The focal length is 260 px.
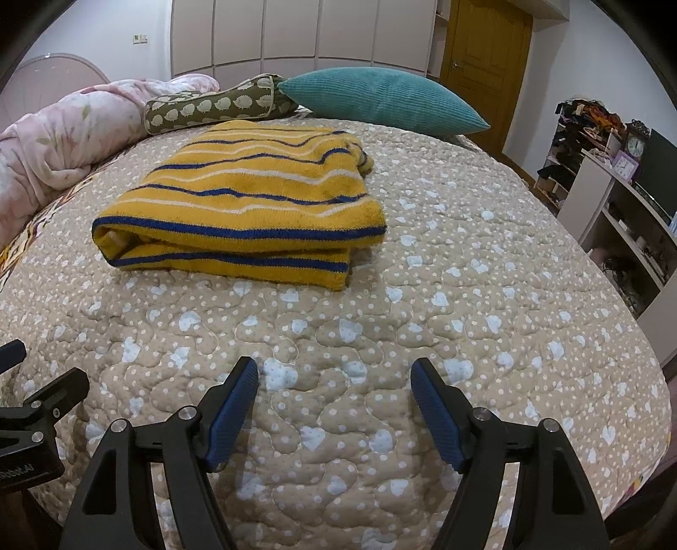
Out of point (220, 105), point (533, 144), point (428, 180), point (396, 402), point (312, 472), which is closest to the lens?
point (312, 472)

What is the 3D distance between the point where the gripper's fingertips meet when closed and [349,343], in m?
0.014

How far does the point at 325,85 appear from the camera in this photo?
1.270ft

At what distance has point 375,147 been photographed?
1.231 feet

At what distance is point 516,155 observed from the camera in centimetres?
207.2

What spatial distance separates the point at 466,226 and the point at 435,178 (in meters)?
0.113

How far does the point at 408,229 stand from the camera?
21.2 centimetres

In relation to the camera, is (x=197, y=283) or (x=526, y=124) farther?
(x=526, y=124)

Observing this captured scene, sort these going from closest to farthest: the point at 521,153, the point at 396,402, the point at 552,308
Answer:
the point at 396,402, the point at 552,308, the point at 521,153

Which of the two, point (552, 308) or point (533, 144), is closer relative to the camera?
point (552, 308)

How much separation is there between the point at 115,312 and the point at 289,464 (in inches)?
6.04

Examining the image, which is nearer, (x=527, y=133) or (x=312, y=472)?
(x=312, y=472)

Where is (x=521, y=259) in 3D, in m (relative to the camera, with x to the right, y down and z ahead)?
(0.182, -0.032, 0.204)

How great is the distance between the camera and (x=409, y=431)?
0.109 meters

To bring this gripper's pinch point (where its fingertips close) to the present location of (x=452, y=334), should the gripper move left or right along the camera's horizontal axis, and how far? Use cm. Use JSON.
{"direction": "right", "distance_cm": 7.1}

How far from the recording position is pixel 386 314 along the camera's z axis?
6.03 inches

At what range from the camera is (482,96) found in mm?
1843

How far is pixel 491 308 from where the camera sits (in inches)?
6.30

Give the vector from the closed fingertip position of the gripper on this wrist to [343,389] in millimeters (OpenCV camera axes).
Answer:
(3, 11, -7)

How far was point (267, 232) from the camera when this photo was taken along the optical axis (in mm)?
140

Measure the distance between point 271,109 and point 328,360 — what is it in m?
0.563

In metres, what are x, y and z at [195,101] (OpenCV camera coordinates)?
(-0.332, -0.455, 0.431)

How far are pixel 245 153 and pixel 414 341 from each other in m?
0.189

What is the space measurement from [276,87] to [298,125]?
5.19 inches

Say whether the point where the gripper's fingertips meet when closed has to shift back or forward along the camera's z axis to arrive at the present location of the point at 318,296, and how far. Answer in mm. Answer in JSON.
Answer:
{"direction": "forward", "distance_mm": 28}

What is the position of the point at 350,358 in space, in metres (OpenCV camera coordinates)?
(0.009, 0.035, 0.133)

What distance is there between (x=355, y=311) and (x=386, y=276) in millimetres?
38
